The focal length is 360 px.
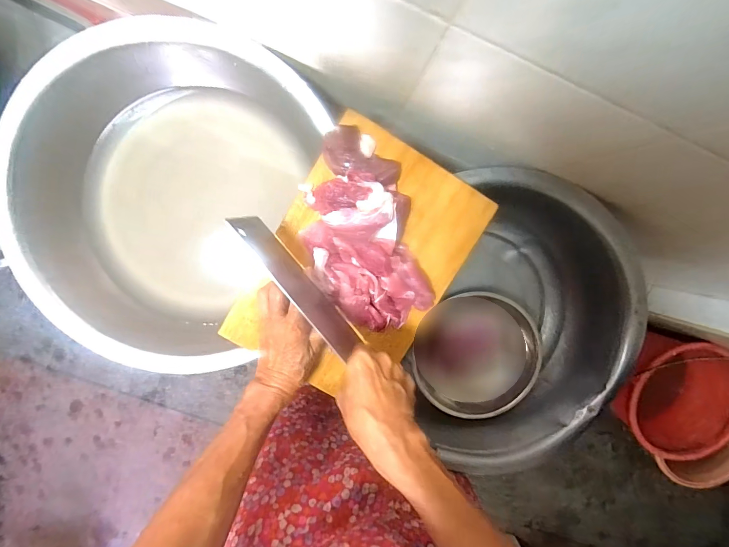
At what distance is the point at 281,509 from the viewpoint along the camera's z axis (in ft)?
1.299

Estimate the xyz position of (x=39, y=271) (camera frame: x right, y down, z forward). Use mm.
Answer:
(-428, -4, 471)

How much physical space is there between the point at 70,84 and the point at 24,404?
118.2 centimetres

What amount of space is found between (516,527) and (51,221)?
1616 millimetres

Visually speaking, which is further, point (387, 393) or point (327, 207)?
point (327, 207)

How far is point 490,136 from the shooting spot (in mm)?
429

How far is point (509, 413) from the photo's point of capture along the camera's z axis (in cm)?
62.1

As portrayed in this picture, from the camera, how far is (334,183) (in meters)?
0.424

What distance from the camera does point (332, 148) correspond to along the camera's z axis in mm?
424

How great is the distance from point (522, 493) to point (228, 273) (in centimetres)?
132.8

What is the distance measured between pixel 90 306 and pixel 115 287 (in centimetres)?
4.0

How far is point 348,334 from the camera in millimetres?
449

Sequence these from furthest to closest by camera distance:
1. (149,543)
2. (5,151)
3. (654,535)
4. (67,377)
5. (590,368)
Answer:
1. (654,535)
2. (67,377)
3. (590,368)
4. (5,151)
5. (149,543)

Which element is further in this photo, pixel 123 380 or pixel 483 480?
pixel 483 480

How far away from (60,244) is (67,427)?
1.012m

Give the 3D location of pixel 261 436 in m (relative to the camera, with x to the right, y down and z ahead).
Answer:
(-0.108, 0.169, 0.378)

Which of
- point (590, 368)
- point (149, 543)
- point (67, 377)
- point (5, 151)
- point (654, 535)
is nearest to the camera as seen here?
point (149, 543)

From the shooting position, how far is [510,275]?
0.604 m

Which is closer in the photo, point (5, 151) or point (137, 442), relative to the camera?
point (5, 151)

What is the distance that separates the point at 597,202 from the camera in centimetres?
46.1

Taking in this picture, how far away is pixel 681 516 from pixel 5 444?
7.696 feet

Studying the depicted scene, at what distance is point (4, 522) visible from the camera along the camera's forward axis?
1.166 meters

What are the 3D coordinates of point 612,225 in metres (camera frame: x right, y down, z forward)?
(0.323, -0.063, 0.478)
